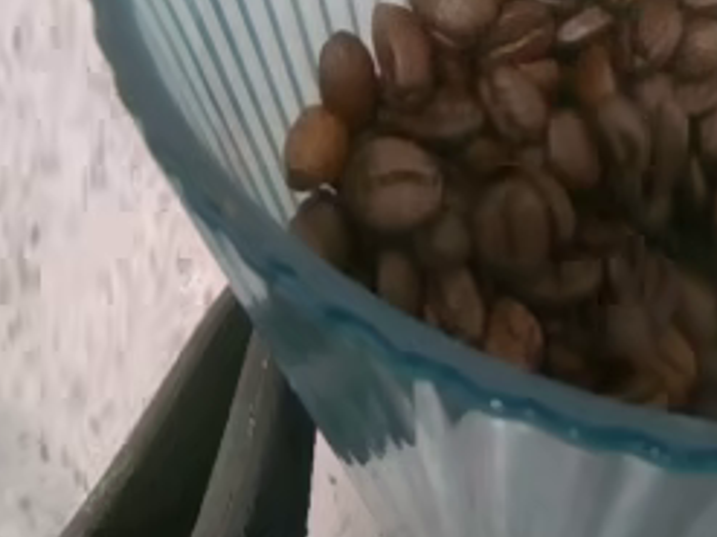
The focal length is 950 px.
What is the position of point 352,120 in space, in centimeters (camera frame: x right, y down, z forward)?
(0.0, -1.7, 11.4)

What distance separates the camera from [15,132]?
0.243m

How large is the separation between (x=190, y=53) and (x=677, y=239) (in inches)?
2.33

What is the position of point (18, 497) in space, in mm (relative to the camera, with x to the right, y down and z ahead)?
(-66, 46, 202)

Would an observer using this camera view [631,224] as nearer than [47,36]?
Yes

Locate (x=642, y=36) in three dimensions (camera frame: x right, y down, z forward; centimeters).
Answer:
(3.5, -2.9, 11.4)

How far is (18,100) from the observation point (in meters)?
0.247

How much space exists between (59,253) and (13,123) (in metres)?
0.038

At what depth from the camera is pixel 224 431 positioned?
0.095m

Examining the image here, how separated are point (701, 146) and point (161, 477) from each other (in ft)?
0.241

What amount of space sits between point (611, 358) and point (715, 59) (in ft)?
0.136

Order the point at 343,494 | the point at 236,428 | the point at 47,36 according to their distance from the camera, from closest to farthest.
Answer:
the point at 236,428 → the point at 343,494 → the point at 47,36

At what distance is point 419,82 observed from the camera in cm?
11.3

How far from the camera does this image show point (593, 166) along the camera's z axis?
0.355ft

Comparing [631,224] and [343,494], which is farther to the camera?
[343,494]

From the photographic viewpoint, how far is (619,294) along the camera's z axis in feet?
0.348

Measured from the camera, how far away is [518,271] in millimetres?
105

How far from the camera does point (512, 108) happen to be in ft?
0.361

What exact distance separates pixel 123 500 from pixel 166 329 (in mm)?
131

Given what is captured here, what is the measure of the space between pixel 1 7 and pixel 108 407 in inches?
4.46

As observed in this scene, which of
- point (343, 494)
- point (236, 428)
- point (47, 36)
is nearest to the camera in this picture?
point (236, 428)

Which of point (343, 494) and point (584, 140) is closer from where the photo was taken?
point (584, 140)

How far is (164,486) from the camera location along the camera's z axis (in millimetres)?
89
